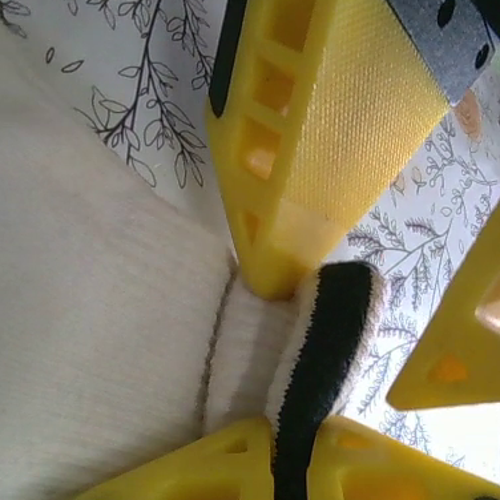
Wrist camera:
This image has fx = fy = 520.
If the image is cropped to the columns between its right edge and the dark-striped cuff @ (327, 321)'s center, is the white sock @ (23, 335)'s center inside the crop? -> no
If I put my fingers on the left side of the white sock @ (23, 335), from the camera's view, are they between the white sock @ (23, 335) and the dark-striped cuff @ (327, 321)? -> no
